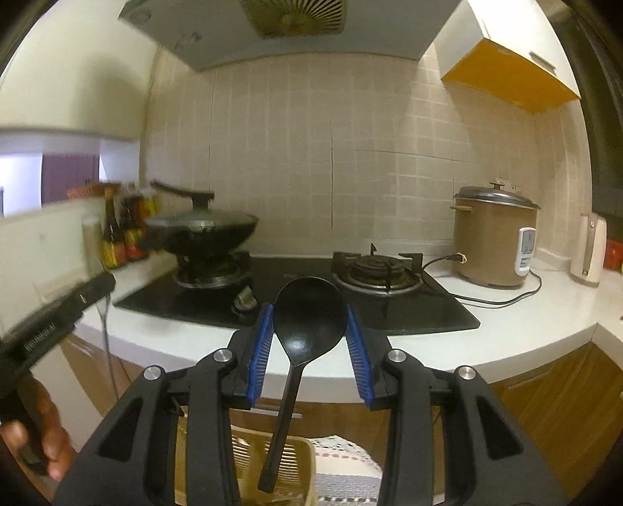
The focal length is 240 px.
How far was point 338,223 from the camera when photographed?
81.7 centimetres

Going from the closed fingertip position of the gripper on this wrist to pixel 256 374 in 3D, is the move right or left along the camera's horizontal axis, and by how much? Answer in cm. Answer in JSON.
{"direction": "left", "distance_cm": 2.0}

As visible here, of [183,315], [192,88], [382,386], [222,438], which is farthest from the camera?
[192,88]

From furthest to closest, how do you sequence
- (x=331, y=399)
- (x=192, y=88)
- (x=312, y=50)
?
(x=192, y=88)
(x=312, y=50)
(x=331, y=399)

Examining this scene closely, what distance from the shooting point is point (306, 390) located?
267mm

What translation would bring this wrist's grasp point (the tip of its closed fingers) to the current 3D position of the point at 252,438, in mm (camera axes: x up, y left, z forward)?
(-110, 47, 13)

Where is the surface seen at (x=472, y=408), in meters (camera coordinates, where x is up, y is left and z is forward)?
(-0.047, -0.049, 0.049)

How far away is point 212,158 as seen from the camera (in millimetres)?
795

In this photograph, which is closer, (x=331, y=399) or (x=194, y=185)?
(x=331, y=399)

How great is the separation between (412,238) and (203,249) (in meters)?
0.679

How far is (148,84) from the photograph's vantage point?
697 mm

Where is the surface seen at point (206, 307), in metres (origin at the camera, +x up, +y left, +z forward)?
(-0.104, 0.198, 0.419)

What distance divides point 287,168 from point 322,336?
0.757m

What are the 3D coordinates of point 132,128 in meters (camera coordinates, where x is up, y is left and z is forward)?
(0.532, 0.758, 0.704)

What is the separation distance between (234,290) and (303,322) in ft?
1.382

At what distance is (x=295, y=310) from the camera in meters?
0.117

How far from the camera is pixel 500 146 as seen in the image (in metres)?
0.674

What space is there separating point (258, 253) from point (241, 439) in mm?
725

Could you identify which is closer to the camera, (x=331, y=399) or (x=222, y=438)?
(x=222, y=438)

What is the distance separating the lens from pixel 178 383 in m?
0.065

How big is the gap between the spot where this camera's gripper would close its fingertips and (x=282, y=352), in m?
0.209

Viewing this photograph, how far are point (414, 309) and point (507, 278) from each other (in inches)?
12.31

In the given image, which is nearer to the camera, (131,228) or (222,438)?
(222,438)

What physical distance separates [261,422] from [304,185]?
2.315 feet

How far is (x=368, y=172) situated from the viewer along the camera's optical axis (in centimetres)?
76.6

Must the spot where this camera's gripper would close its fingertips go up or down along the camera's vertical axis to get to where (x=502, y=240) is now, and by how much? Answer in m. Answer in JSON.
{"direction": "up", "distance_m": 0.068}

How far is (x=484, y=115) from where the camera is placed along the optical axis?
0.652 meters
